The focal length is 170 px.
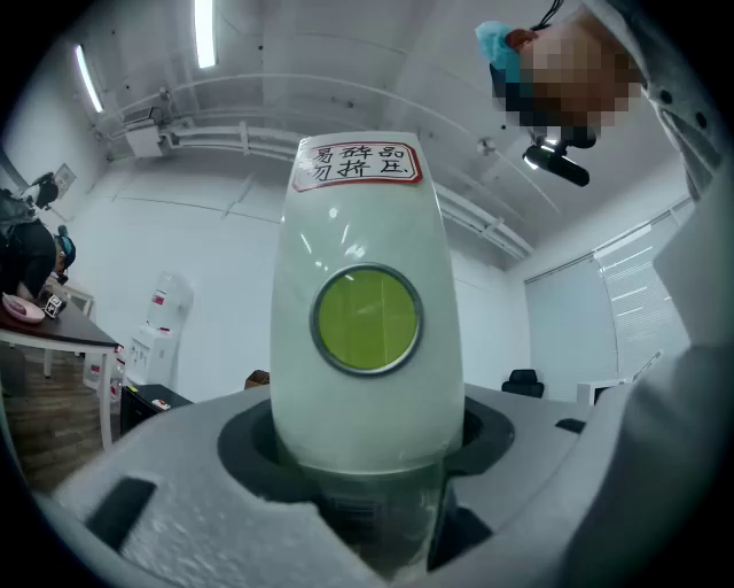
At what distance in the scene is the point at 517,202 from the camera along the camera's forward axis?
2211mm

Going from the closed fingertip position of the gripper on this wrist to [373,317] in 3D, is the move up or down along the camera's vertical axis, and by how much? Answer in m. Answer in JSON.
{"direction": "up", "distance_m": 0.043}

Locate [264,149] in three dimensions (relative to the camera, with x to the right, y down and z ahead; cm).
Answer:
(-110.2, -152.6, 137.6)

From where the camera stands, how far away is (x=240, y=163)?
1.668m

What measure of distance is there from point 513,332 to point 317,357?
3.074 metres

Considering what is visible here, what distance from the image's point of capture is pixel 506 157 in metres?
1.418

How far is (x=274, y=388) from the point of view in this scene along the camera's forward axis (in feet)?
0.207

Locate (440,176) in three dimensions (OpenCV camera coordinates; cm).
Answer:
(102.3, -161.5, 203.8)

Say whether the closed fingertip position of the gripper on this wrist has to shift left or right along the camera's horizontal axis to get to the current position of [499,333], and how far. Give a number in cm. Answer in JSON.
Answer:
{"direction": "right", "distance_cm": 181.1}

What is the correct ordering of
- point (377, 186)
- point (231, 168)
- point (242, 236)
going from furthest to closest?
point (231, 168)
point (242, 236)
point (377, 186)

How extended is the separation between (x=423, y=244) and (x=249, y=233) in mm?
1900

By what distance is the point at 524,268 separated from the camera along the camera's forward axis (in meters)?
2.175

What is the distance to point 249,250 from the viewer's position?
1.413 m

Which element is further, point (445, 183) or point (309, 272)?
point (445, 183)

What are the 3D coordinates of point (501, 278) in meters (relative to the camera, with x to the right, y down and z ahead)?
(2.172, -0.224, 2.386)

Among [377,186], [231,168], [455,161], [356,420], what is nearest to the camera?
[356,420]

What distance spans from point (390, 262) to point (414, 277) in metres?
0.012

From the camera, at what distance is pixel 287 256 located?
0.252ft

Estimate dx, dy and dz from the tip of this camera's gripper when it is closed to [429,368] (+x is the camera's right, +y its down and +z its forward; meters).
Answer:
(0.017, -0.023, -0.047)

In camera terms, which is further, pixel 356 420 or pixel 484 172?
pixel 484 172

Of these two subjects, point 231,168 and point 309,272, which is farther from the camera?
point 231,168

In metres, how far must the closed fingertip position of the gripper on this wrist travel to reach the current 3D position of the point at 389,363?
0.052

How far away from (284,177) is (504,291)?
350.5 centimetres

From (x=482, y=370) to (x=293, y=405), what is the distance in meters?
2.379

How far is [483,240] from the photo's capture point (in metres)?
2.518

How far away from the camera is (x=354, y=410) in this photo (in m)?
0.060

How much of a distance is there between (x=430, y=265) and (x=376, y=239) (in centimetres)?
2.7
